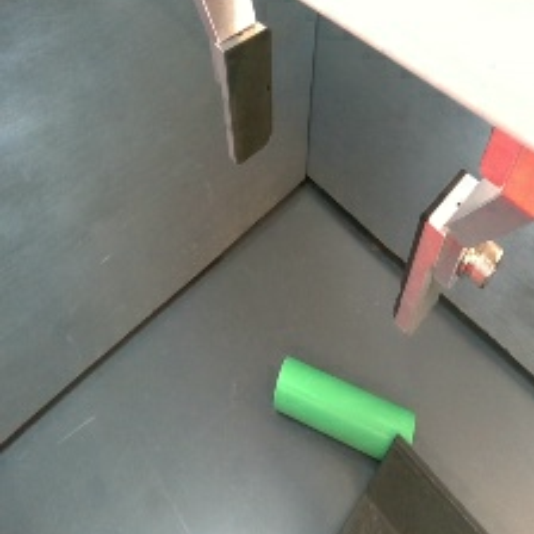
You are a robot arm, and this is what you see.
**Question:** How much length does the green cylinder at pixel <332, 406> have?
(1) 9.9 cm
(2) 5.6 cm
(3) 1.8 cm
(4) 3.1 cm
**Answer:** 1

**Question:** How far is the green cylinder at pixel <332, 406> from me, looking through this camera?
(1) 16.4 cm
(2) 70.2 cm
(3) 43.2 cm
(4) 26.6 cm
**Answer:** 4

